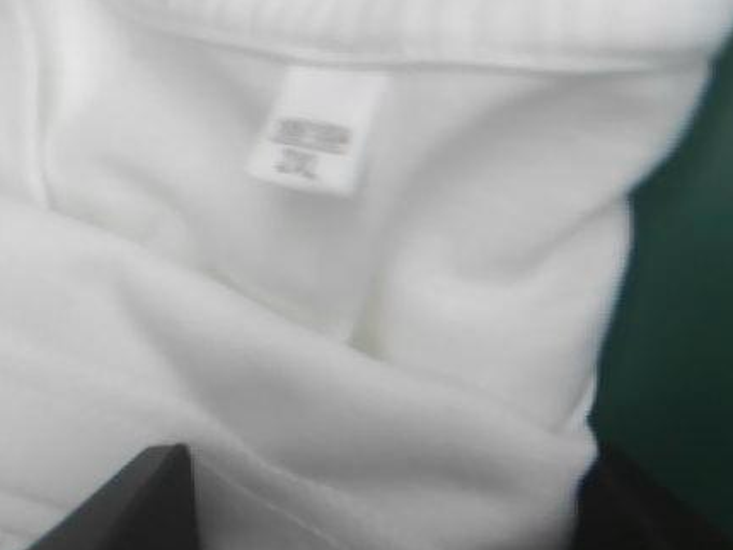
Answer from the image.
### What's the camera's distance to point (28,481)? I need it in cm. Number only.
13.4

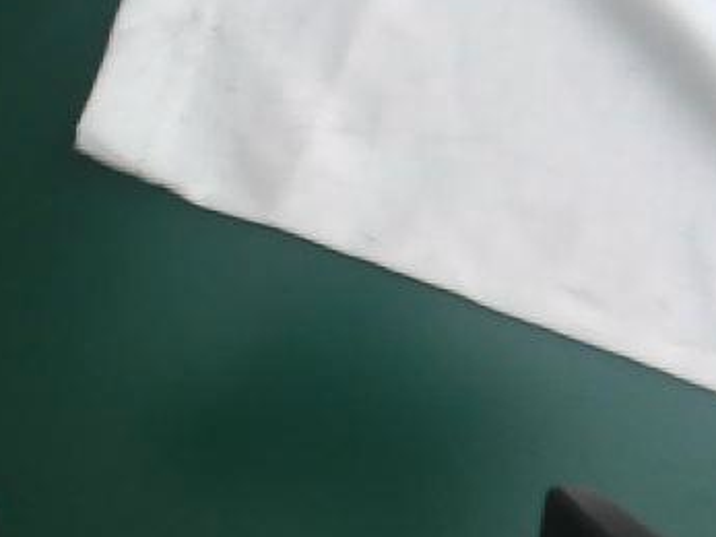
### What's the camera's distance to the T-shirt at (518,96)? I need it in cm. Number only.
23.5

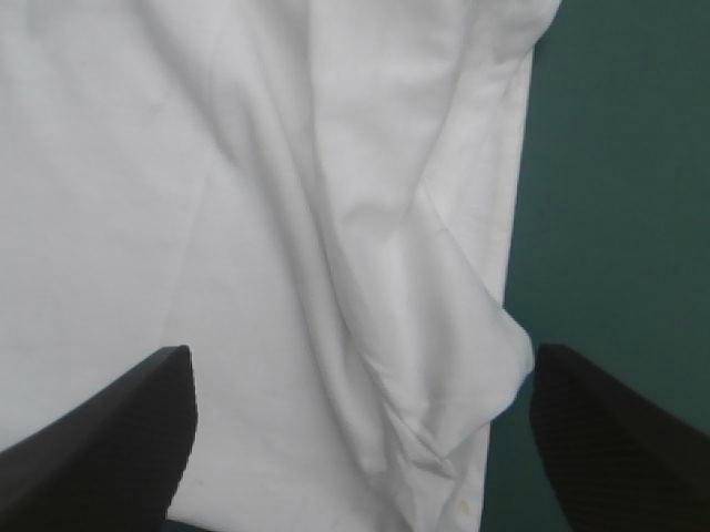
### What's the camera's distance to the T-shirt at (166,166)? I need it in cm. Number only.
25.7

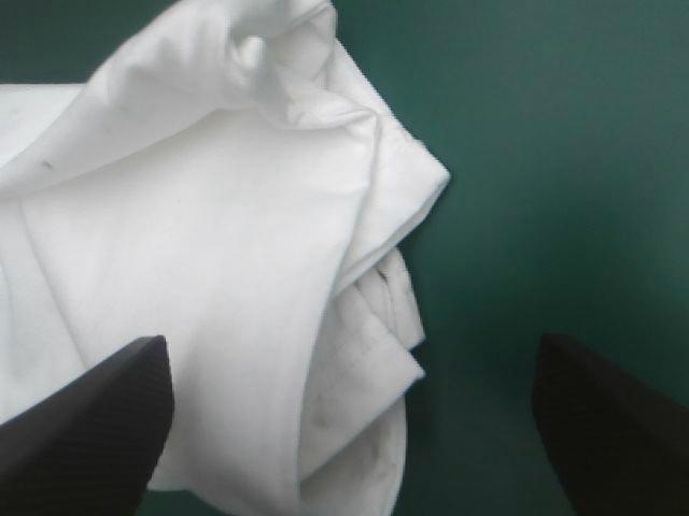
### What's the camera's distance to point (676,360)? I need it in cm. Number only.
13.6

